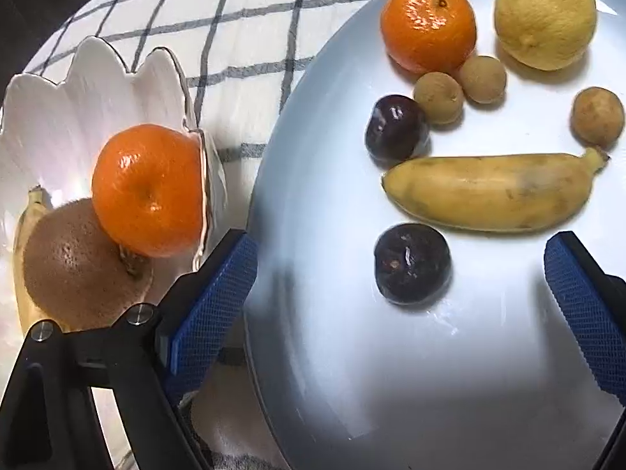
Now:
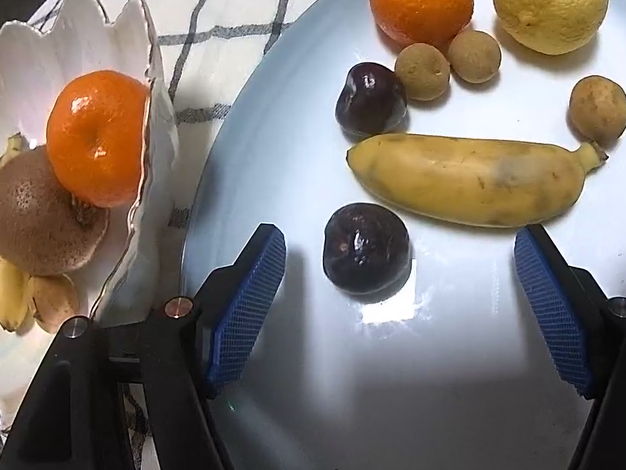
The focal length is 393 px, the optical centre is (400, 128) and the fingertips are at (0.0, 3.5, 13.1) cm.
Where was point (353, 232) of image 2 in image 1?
[403, 250]
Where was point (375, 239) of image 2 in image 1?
[424, 254]
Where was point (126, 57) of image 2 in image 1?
[150, 106]
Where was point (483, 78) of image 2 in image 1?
[493, 98]
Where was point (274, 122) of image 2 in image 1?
[307, 157]
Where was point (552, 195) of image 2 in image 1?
[568, 197]
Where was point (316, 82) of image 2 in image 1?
[339, 115]
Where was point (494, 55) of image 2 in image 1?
[501, 77]
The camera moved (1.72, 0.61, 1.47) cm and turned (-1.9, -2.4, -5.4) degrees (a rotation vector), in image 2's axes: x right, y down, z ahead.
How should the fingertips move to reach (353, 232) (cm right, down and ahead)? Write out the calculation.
In image 1: (403, 250)
Lens distortion: small
With the camera's turn undone = (403, 250) rotated by (1.9, 2.4, 5.4) degrees = (409, 236)
Shift in x = 409 - 353 = 56 px
Pixels from centre = 409 - 400 = 9 px
Depth = (focal length · move right - pixels from centre · move ahead) / shift = (393 · 1.72 - 9 · 1.47) / 56 = (675.96 - 13.23) / 56 = 662.73 / 56 = 11.8 cm
Right of the camera = (x - centre x) · depth / focal length = (353 - 400) · 11.8 / 393 = -1.4 cm
Down from the camera = (y - centre y) · depth / focal length = (232 - 128) · 11.8 / 393 = 3.1 cm
Offset = (right, down, depth) - fingertips = (-1.4, 3.1, 11.8) - (0.0, 3.5, 13.1) = (-1.4, -0.4, -1.3) cm
Would closing now pinch that exact spot? yes
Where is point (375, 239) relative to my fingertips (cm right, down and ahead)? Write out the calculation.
In image 1: (424, 254)
Lens distortion: small
With the camera's turn undone = (424, 254) rotated by (1.9, 2.4, 5.4) degrees = (429, 243)
Shift in x = 429 - 375 = 54 px
Pixels from centre = 429 - 400 = 29 px
Depth = (focal length · move right - pixels from centre · move ahead) / shift = (393 · 1.72 - 29 · 1.47) / 54 = (675.96 - 42.63) / 54 = 633.33 / 54 = 11.7 cm
Right of the camera = (x - centre x) · depth / focal length = (375 - 400) · 11.7 / 393 = -0.7 cm
Down from the camera = (y - centre y) · depth / focal length = (239 - 128) · 11.7 / 393 = 3.3 cm
Offset = (right, down, depth) - fingertips = (-0.7, 3.3, 11.7) - (0.0, 3.5, 13.1) = (-0.7, -0.2, -1.4) cm
Would closing now pinch that exact spot? yes
